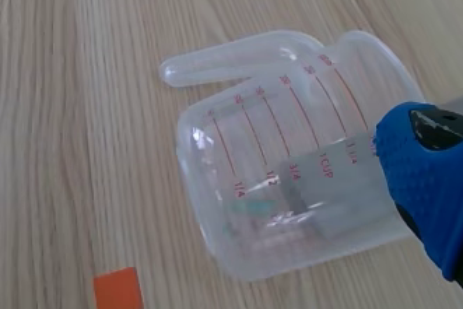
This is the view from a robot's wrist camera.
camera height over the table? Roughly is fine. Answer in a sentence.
It's 25 cm up.
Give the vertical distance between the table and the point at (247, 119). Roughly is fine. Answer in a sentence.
Its height is 7 cm.
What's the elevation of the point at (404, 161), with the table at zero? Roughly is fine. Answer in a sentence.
Its height is 16 cm.
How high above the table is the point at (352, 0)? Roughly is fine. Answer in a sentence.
It's 0 cm up.
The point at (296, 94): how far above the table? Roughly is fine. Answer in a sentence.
Its height is 7 cm.
